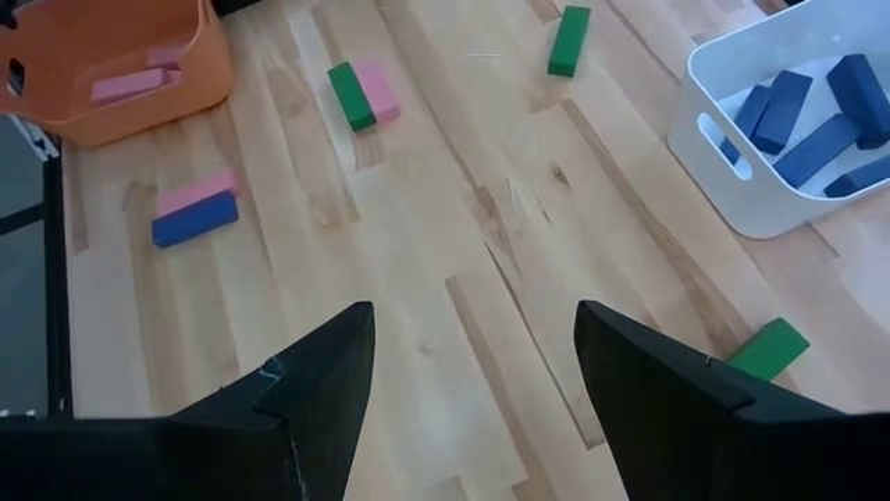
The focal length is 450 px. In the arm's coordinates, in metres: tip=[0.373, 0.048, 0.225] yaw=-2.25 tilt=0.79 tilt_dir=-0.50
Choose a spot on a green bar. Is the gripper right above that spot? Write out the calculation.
Green bar: at (344, 81)
Spot straight below the gripper: (515, 405)
Gap right in the picture ≈ -0.146 m
Gap up in the picture ≈ 0.299 m
Picture right, in the arm's axes = (cos(yaw), sin(yaw)) = (cos(-2.25), sin(-2.25)) = (-0.628, -0.778)
Picture up, in the arm's axes = (-sin(yaw), cos(yaw)) = (0.778, -0.628)
Move = gap right × picture right + gap up × picture up = -0.146 × (-0.628, -0.778) + 0.299 × (0.778, -0.628) = (0.324, -0.074) m
Target = tip + move = (0.373, 0.048) + (0.324, -0.074) = (0.697, -0.026) m
Distance to move = √(0.324² + (-0.074)²) = 0.332 m
Lined up (within 0.02 m)? 0.332 ≥ 0.02, so no
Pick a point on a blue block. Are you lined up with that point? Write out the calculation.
Blue block: at (199, 217)
Spot straight below the gripper: (515, 405)
Gap right in the picture ≈ -0.271 m
Gap up in the picture ≈ 0.160 m
Picture right, in the arm's axes = (cos(yaw), sin(yaw)) = (cos(-2.25), sin(-2.25)) = (-0.628, -0.778)
Picture up, in the arm's axes = (-sin(yaw), cos(yaw)) = (0.778, -0.628)
Move = gap right × picture right + gap up × picture up = -0.271 × (-0.628, -0.778) + 0.160 × (0.778, -0.628) = (0.295, 0.110) m
Target = tip + move = (0.373, 0.048) + (0.295, 0.110) = (0.668, 0.158) m
Distance to move = √(0.295² + 0.110²) = 0.315 m
Lined up (within 0.02 m)? 0.315 ≥ 0.02, so no
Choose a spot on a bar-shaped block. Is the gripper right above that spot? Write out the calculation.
Bar-shaped block: at (836, 134)
Spot straight below the gripper: (515, 405)
Gap right in the picture ≈ 0.260 m
Gap up in the picture ≈ 0.193 m
Picture right, in the arm's axes = (cos(yaw), sin(yaw)) = (cos(-2.25), sin(-2.25)) = (-0.628, -0.778)
Picture up, in the arm's axes = (-sin(yaw), cos(yaw)) = (0.778, -0.628)
Move = gap right × picture right + gap up × picture up = 0.260 × (-0.628, -0.778) + 0.193 × (0.778, -0.628) = (-0.013, -0.323) m
Target = tip + move = (0.373, 0.048) + (-0.013, -0.323) = (0.360, -0.275) m
Distance to move = √((-0.013)² + (-0.323)²) = 0.323 m
Lined up (within 0.02 m)? 0.323 ≥ 0.02, so no
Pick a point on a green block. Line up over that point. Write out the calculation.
Green block: at (776, 345)
Spot straight below the gripper: (515, 405)
Gap right in the picture ≈ 0.176 m
Gap up in the picture ≈ 0.034 m
Picture right, in the arm's axes = (cos(yaw), sin(yaw)) = (cos(-2.25), sin(-2.25)) = (-0.628, -0.778)
Picture up, in the arm's axes = (-sin(yaw), cos(yaw)) = (0.778, -0.628)
Move = gap right × picture right + gap up × picture up = 0.176 × (-0.628, -0.778) + 0.034 × (0.778, -0.628) = (-0.084, -0.158) m
Target = tip + move = (0.373, 0.048) + (-0.084, -0.158) = (0.289, -0.110) m
Distance to move = √((-0.084)² + (-0.158)²) = 0.179 m
Lined up already (within 0.02 m)? 0.179 ≥ 0.02, so no
